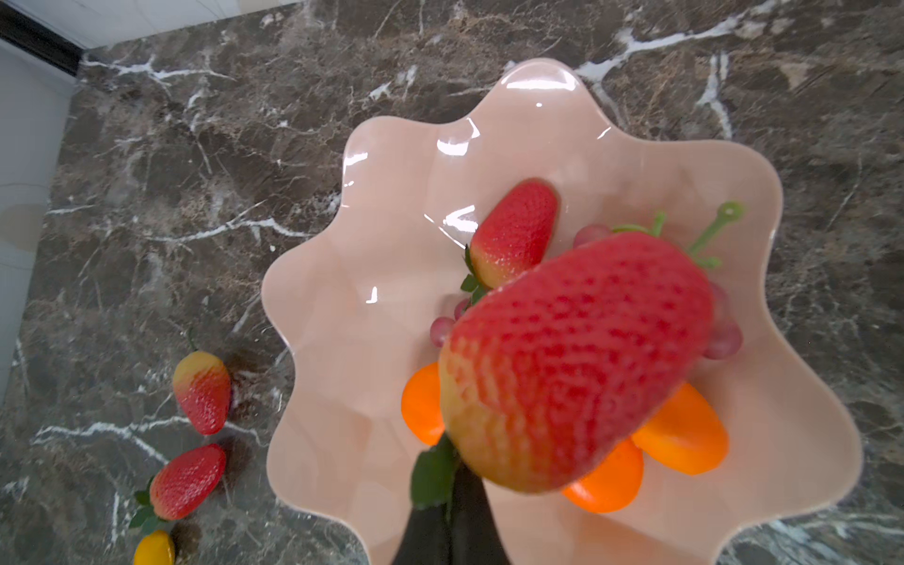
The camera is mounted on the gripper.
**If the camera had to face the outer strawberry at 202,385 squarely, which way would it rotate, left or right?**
Left

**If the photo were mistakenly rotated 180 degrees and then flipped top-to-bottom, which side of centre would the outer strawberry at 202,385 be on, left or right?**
Right

